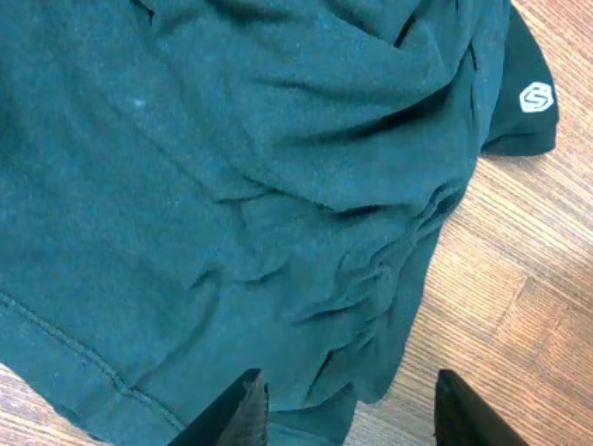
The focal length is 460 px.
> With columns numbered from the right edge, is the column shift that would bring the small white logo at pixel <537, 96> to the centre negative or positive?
Positive
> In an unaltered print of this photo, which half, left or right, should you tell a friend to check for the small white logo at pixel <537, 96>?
Right
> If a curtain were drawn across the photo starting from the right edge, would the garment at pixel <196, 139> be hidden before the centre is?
No
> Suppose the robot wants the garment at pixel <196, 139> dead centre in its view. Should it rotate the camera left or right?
Left
